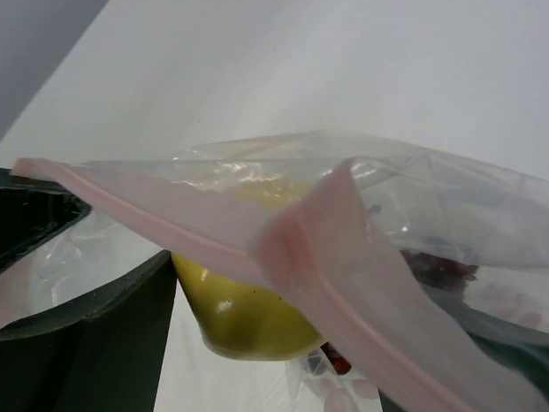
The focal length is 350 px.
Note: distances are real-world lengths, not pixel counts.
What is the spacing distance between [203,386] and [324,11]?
42.9 cm

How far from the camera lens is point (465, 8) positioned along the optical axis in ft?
1.174

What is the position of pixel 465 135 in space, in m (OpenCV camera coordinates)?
(0.179, -0.066, 0.322)

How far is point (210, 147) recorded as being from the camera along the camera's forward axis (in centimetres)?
39.7

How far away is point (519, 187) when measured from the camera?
0.974ft

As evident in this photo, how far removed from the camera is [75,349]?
7.0 centimetres

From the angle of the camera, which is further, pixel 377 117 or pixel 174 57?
pixel 174 57

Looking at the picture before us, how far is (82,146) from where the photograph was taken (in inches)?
17.87

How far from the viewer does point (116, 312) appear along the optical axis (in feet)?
0.287

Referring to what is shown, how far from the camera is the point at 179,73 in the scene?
44.1 centimetres

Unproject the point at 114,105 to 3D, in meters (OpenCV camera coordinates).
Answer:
(-0.211, -0.132, 0.458)

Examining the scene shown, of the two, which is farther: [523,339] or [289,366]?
[289,366]

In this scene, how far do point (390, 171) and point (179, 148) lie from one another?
23.9 centimetres

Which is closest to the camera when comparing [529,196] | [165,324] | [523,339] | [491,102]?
[523,339]

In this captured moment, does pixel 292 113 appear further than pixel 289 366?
Yes

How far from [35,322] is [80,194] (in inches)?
2.82

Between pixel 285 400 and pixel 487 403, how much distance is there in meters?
0.278

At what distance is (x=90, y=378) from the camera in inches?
2.99

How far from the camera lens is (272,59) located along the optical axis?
407 millimetres

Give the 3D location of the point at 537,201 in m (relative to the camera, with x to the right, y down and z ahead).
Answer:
(0.224, -0.004, 0.290)

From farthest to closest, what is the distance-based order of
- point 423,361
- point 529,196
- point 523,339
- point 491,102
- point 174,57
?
point 174,57 → point 491,102 → point 529,196 → point 423,361 → point 523,339

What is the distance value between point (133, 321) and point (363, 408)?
0.258 meters

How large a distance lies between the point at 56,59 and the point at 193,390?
0.513 m
